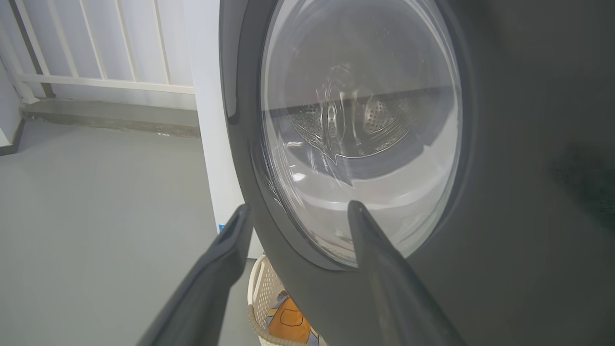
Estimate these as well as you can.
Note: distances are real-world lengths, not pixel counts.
point-to-point distance pixel (138, 272)–pixel (121, 200)	323 mm
closest between pixel (116, 297) and pixel (123, 82)	pixel (116, 297)
further back: pixel (138, 272) or pixel (121, 200)	pixel (121, 200)
more distant: pixel (172, 176) or pixel (130, 332)	pixel (172, 176)
depth reading for pixel (131, 257)	608 mm
range pixel (116, 297) to pixel (172, 176)	497 mm
est. distance pixel (131, 257) to pixel (130, 332)	202 mm
